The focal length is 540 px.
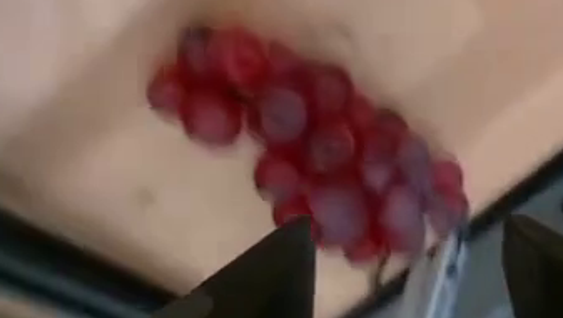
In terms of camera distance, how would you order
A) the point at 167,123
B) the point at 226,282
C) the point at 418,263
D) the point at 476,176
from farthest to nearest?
1. the point at 418,263
2. the point at 476,176
3. the point at 167,123
4. the point at 226,282

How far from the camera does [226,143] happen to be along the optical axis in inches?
6.89

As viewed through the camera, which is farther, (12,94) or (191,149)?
(191,149)

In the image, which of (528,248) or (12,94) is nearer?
(528,248)

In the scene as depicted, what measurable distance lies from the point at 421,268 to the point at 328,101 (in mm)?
143

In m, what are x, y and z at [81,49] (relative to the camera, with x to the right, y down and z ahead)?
(-0.063, -0.035, 0.182)

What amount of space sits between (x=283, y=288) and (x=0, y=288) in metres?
0.168

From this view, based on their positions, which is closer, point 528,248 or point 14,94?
point 528,248

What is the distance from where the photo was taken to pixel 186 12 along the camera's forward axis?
0.180 m

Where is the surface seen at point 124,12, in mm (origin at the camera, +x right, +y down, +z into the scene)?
(-49, -46, 177)

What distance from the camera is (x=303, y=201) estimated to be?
0.184 meters

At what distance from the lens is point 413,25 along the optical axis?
0.198m

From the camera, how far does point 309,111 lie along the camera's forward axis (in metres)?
0.169

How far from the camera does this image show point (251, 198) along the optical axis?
0.234 meters

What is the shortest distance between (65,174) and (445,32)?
152mm

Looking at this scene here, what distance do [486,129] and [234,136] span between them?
0.409 feet

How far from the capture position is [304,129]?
0.170 metres

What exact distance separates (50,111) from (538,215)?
240 mm

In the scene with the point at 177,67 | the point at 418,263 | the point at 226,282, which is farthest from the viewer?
the point at 418,263

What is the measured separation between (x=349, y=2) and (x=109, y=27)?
0.262 ft

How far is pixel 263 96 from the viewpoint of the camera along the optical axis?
166 mm

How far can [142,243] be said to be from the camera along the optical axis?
0.778 feet

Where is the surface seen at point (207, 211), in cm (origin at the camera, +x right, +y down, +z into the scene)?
(-3.0, 2.2, 23.4)
